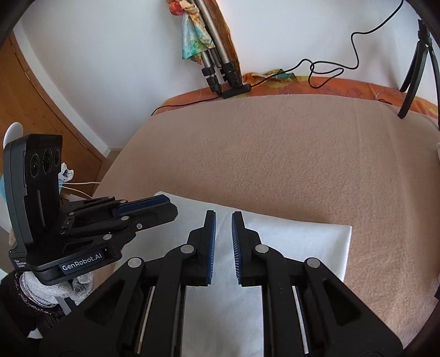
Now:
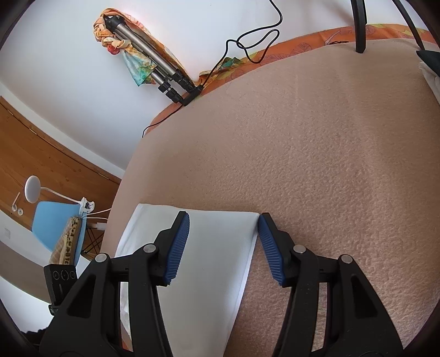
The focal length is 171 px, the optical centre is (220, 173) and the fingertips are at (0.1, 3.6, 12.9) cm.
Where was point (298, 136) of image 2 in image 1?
[365, 170]
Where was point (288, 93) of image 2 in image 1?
[353, 131]
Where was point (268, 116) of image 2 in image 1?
[339, 146]
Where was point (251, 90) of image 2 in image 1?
[316, 113]
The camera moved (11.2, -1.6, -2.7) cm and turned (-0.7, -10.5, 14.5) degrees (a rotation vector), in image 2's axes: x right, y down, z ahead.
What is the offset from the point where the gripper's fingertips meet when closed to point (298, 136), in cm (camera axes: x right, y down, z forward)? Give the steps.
In image 1: (365, 170)
Lens distortion: too large to triangulate
Depth by eye ≈ 13.2 cm
Right of the camera ≈ 6.7 cm
Down from the camera ≈ -3.2 cm
From the fingertips = (right, down, depth) - fingertips = (6.7, -3.2, 13.2) - (0.1, 3.6, 12.9) = (6.6, -6.8, 0.3) cm
Between the fingers? no
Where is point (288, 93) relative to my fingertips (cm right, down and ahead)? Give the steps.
In image 1: (353, 131)
Lens distortion: too large to triangulate
Depth by eye ≈ 16.4 cm
Right of the camera ≈ 7.7 cm
Down from the camera ≈ -9.0 cm
From the fingertips = (right, down, depth) - fingertips = (7.7, -9.0, 16.4) - (0.1, 3.6, 12.9) = (7.6, -12.6, 3.5) cm
Between the fingers? no
